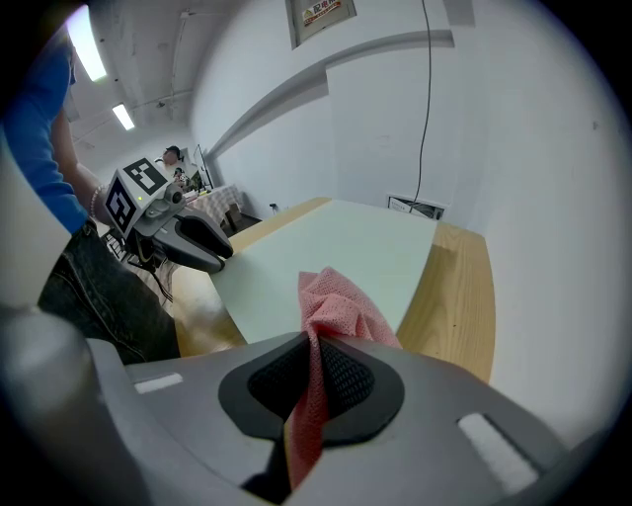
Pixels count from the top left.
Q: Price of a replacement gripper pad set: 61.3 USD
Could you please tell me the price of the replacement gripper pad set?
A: 61.3 USD
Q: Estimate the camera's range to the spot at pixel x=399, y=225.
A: 22.9 centimetres
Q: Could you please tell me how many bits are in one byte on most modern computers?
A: Eight bits
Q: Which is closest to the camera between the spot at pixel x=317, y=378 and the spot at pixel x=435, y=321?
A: The spot at pixel x=317, y=378
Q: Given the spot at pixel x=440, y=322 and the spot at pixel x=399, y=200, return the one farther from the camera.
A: The spot at pixel x=399, y=200
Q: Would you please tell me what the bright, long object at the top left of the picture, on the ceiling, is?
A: A ceiling light
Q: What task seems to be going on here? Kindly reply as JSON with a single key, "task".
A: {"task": "wiping a table surface"}
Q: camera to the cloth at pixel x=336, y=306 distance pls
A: 11.6 centimetres
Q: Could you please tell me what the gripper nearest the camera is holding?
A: A pink cloth
